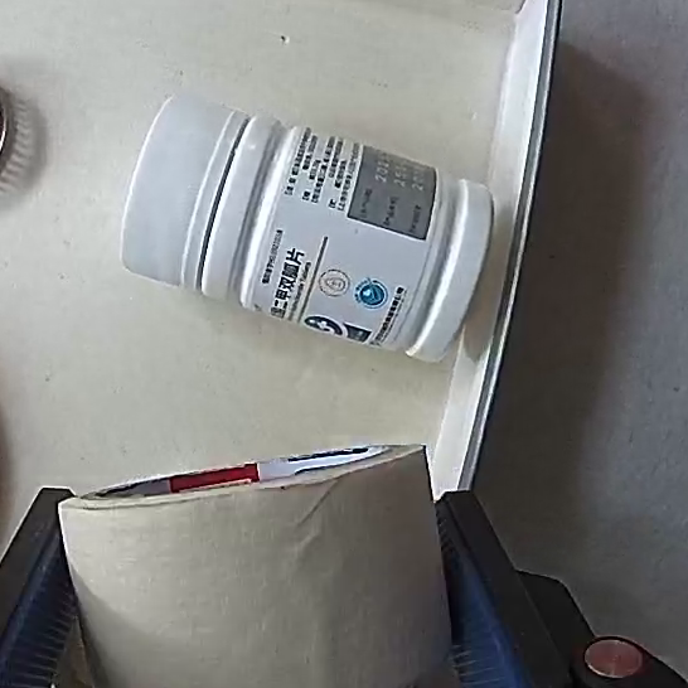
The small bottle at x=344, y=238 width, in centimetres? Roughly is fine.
4
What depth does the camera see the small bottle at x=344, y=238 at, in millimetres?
137
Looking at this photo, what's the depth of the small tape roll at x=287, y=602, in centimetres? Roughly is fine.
8
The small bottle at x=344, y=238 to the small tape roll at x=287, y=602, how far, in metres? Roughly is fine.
0.07
